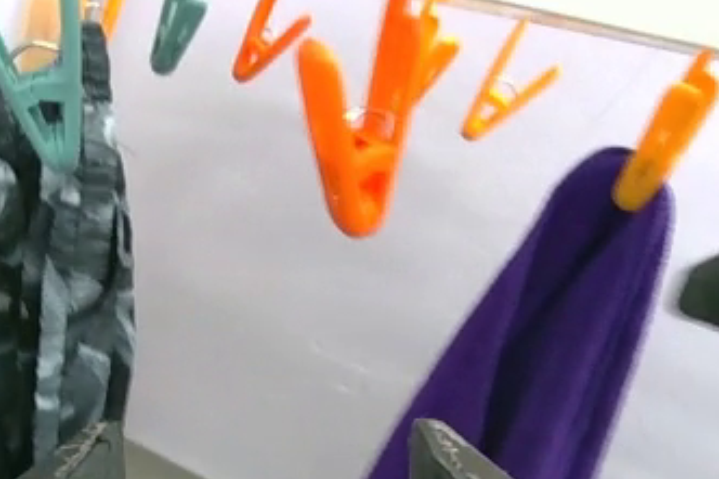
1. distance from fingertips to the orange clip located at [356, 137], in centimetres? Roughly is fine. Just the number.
10
